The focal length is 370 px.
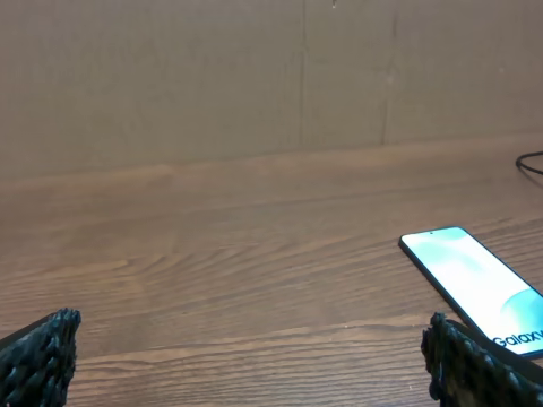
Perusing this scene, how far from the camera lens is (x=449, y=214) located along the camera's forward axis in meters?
0.445

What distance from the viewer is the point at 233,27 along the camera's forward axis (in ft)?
1.659

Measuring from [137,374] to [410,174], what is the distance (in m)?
0.435

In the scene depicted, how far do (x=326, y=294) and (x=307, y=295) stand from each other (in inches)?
0.69

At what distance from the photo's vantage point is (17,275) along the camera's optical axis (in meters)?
0.367

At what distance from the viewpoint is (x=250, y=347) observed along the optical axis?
0.288 m

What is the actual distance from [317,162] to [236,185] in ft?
0.467

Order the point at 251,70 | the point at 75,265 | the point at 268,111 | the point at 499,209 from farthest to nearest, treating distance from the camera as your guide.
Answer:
the point at 268,111 → the point at 251,70 → the point at 499,209 → the point at 75,265

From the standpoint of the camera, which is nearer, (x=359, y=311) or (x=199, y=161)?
(x=359, y=311)

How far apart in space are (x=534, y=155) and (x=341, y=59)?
1.102 ft

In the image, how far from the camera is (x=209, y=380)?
0.868 feet

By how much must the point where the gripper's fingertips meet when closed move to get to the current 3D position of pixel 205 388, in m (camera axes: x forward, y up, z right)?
(0.165, -0.098, -0.043)

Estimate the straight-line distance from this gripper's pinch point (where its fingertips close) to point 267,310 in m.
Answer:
0.234

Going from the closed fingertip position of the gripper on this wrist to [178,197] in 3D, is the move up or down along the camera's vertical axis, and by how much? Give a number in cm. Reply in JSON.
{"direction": "up", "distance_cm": 4.2}

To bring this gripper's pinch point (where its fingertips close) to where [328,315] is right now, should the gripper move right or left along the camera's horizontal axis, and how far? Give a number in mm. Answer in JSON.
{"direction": "right", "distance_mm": 53}

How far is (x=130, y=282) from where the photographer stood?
355mm

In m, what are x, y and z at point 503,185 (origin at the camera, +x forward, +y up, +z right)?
(0.502, 0.023, 0.311)

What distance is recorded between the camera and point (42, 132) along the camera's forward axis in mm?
520

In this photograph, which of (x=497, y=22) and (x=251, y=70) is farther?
(x=497, y=22)

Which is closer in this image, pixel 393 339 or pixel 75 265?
pixel 393 339

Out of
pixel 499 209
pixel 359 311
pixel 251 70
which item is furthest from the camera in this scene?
pixel 251 70

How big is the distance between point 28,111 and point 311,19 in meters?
0.421

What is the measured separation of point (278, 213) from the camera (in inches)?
17.95

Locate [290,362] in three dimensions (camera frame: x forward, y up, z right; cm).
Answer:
(27.7, -12.0, 1.4)

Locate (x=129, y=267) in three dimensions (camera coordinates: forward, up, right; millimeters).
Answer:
(373, -66, -147)

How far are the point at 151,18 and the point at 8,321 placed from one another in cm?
39.4

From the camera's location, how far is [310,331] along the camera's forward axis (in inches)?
11.82
